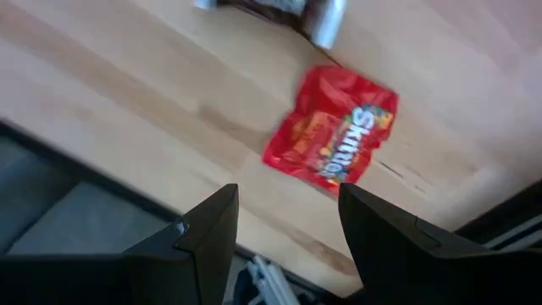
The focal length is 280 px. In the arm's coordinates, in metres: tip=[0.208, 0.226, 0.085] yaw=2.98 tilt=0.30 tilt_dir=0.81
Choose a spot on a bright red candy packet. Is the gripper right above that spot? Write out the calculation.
Bright red candy packet: pixel (335, 127)
Spot straight below the gripper: (309, 110)
Error right in the image ≈ 0.018 m
Error up in the image ≈ -0.011 m
Image right, in the arm's axes = (cos(yaw), sin(yaw)) = (cos(2.98), sin(2.98)) = (-0.987, 0.161)
Image up, in the arm's axes = (-sin(yaw), cos(yaw)) = (-0.161, -0.987)
Move = error right × image right + error up × image up = 0.018 × (-0.987, 0.161) + (-0.011) × (-0.161, -0.987) = (-0.016, 0.014) m
New position = tip + move = (0.208, 0.226) + (-0.016, 0.014) = (0.192, 0.240) m
Length of the move = √((-0.016)² + 0.014²) = 0.021 m
Lined up (within 0.02 m)? 0.021 ≥ 0.02, so no
